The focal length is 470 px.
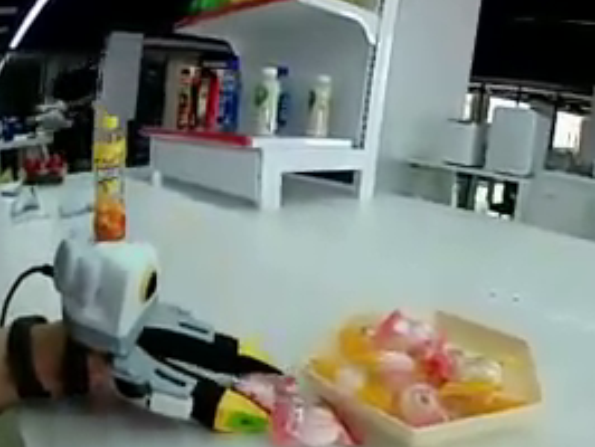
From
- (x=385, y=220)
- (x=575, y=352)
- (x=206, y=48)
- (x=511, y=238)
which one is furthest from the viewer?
(x=206, y=48)

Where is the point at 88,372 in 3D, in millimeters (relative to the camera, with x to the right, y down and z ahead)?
(-175, 108, 340)

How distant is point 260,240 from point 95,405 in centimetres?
52.8

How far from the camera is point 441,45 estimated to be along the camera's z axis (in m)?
3.156

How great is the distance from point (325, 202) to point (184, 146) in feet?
1.534

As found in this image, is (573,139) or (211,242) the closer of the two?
(211,242)

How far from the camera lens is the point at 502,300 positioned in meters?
0.598

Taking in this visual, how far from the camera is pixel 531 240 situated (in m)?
0.975

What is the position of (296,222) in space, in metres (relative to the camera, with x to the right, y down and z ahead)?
(-0.003, -0.003, 1.011)

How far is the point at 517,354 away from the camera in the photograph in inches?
15.70

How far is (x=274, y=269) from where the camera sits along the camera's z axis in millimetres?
708

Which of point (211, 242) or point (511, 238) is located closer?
point (211, 242)

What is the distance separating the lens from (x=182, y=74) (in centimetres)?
155.7

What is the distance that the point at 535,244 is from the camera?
0.925 metres

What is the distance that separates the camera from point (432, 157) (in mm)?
3083

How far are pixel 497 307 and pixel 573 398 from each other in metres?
0.229

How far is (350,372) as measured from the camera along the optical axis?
1.167 feet

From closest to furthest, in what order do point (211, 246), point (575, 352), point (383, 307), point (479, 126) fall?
point (575, 352), point (383, 307), point (211, 246), point (479, 126)

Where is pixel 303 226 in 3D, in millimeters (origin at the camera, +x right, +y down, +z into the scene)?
(12, 7, 979)

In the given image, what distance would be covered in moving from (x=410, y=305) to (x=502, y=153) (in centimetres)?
220.5

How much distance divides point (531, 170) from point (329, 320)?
230.2 centimetres

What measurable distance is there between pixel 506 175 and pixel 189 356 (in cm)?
245.6

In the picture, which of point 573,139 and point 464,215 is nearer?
point 464,215
